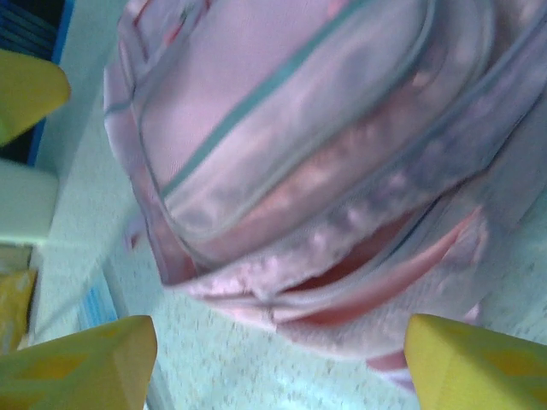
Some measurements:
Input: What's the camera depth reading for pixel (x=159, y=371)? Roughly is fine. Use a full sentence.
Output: In camera coordinates, pixel (x=159, y=371) has a depth of 33 cm.
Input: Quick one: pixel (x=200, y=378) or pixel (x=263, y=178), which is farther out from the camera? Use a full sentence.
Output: When pixel (x=263, y=178) and pixel (x=200, y=378) are compared by camera distance, the farther is pixel (x=200, y=378).
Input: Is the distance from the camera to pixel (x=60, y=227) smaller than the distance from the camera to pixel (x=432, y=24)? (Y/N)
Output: N.
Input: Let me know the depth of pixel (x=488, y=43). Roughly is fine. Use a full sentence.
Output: By my estimate, pixel (x=488, y=43) is 16 cm from the camera.
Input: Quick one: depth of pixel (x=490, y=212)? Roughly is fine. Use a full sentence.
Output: The distance from the camera to pixel (x=490, y=212) is 16 cm.
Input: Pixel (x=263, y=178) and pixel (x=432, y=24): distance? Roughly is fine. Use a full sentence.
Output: The 3D distance between pixel (x=263, y=178) and pixel (x=432, y=24) comes to 12 cm.
